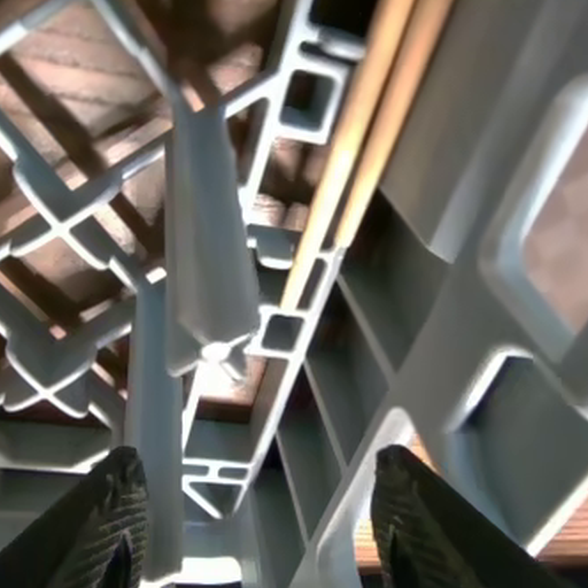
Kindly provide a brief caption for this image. Two sticks in a grey openwork container
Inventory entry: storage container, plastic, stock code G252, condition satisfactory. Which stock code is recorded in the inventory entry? G252
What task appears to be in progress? Possibly picking up or placing sticks
What's the straight-line gap from fingertip to the point near [394, 307]? 7 cm
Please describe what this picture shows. A close view from above shows two slender, light-brown sticks lying in a grey, openwork plastic container, with a brown wooden-looking surface visible through the gaps and two black gripper fingers at the lower edge.
